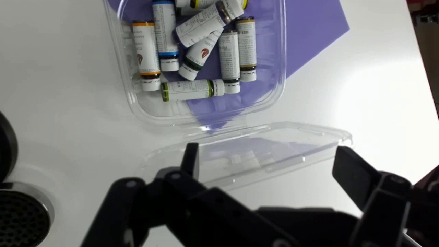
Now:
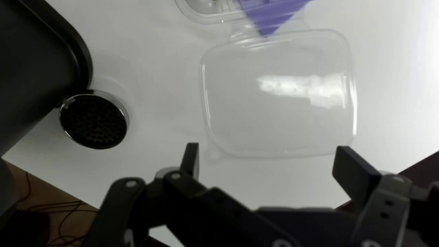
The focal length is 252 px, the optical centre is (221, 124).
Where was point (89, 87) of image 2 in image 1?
[7, 179]
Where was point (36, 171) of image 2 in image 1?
out of view
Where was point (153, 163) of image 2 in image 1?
out of view
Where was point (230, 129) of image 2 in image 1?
hidden
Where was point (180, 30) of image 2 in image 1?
[130, 127]
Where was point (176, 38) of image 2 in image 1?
[124, 134]
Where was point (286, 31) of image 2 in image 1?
[230, 136]
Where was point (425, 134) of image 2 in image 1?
hidden
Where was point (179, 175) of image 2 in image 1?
on the gripper
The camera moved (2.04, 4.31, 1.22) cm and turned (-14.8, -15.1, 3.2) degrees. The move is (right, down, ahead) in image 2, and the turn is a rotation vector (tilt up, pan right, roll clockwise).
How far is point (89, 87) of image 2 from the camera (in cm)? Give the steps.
Same point in image 1: (7, 179)
Lens distortion: small
Corrected for the turn = (7, 179) rotated by (14.8, 15.1, -3.2) degrees = (107, 118)
Parallax in y = 118 - 87 = 31 px
Pixels from centre = 118 - 124 = -6 px
Depth = (focal length * move down - pixels from centre * move ahead) / parallax = (252 * 4.31 - (-6) * 1.22) / 31 = (1086.12 - (-7.32)) / 31 = 1093.44 / 31 = 35.3 cm
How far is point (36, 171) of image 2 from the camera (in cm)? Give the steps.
Same point in image 1: out of view, so can't triangulate
Depth by eye ≈ 44.1 cm
